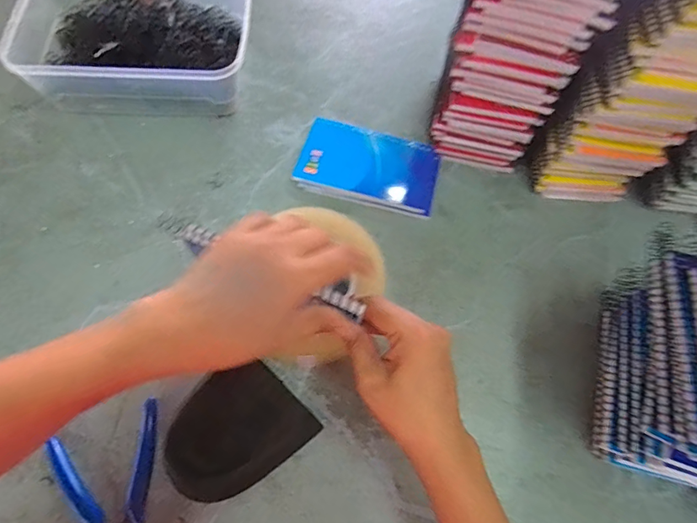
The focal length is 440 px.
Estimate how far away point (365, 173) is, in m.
0.451
